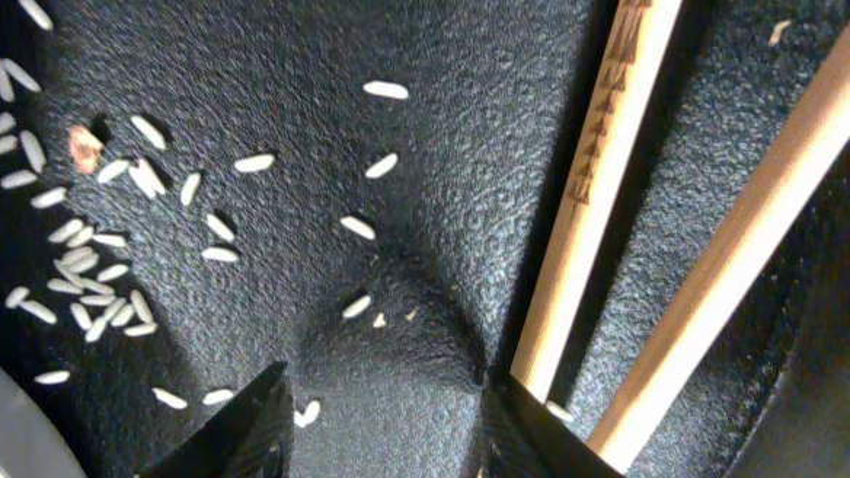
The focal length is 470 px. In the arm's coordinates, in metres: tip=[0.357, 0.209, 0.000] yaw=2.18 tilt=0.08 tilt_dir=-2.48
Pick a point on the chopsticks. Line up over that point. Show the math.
Chopsticks: pixel (617, 172)
Spot straight below the gripper: (379, 367)
Error right in the picture ≈ 0.038 m
Error up in the picture ≈ 0.046 m
Picture right, in the arm's axes = (cos(yaw), sin(yaw)) = (cos(2.18), sin(2.18)) = (-0.572, 0.820)
Picture up, in the arm's axes = (-sin(yaw), cos(yaw)) = (-0.820, -0.572)
Move = error right × picture right + error up × picture up = 0.038 × (-0.572, 0.820) + 0.046 × (-0.820, -0.572) = (-0.059, 0.005) m
Goal = tip + move = (0.357, 0.209) + (-0.059, 0.005) = (0.298, 0.214) m
Length of the move = √((-0.059)² + 0.005²) = 0.059 m
Lined up to begin with (within 0.02 m)? 0.059 ≥ 0.02, so no
